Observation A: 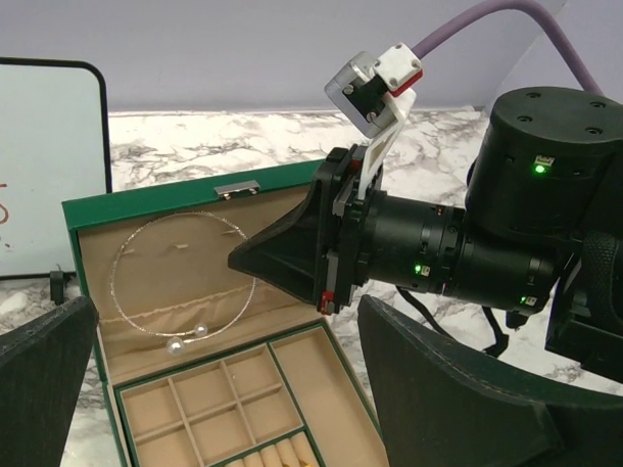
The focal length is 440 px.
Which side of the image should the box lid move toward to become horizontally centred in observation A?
right
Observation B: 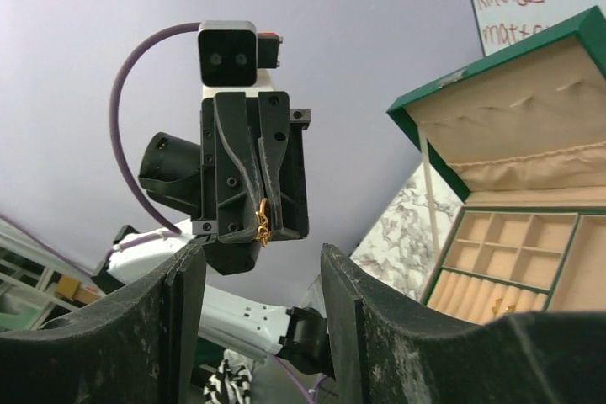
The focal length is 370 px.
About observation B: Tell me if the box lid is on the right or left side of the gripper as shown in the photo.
right
